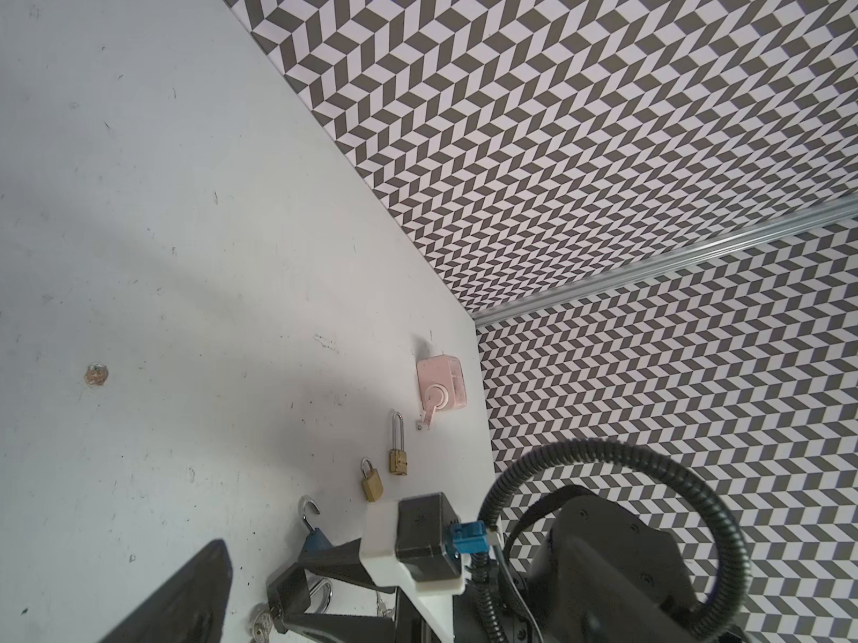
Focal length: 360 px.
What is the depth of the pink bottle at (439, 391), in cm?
56.0
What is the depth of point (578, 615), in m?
0.083
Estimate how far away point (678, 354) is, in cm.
76.9
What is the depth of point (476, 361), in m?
0.899
